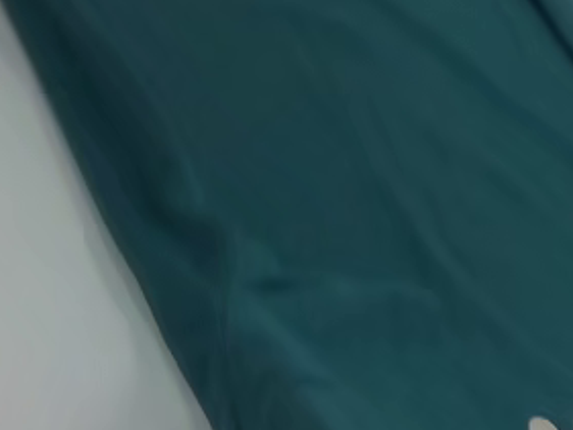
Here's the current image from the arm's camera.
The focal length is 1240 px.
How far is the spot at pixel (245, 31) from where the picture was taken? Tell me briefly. Maybe 0.521m.
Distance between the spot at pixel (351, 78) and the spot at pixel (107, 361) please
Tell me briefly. It's about 0.249m.
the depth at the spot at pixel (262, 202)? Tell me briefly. The spot at pixel (262, 202) sits about 0.426m away.
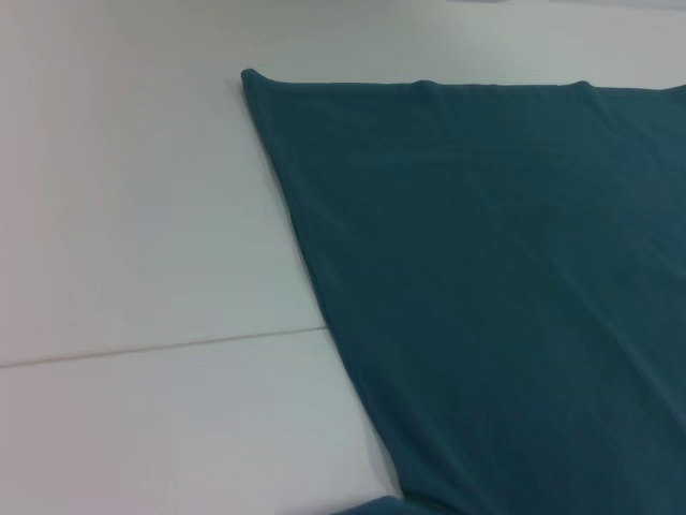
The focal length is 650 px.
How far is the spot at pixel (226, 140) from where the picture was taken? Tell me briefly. Maybe 0.530m.
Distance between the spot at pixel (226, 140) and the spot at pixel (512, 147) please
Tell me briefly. It's about 0.255m.
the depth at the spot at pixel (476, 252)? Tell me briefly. The spot at pixel (476, 252) sits about 0.461m away.
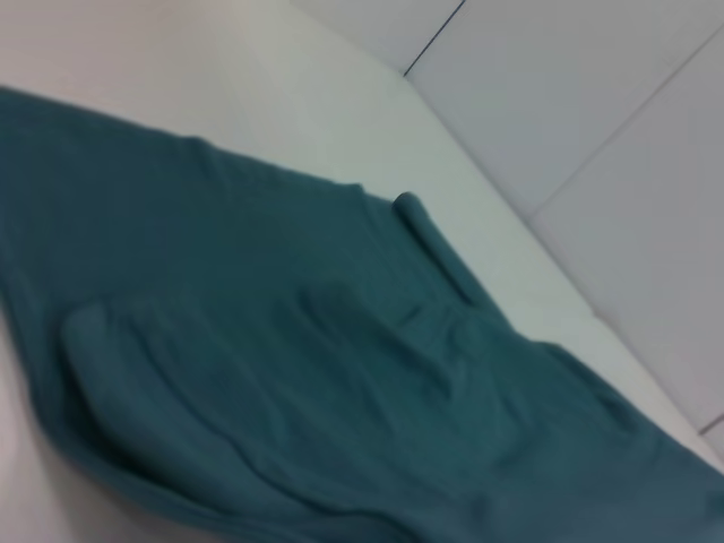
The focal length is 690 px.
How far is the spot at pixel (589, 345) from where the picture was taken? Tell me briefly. Maybe 0.812m.
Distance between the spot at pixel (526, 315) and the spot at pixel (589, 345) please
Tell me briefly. It's about 0.125m.
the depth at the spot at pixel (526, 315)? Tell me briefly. The spot at pixel (526, 315) sits about 0.737m away.
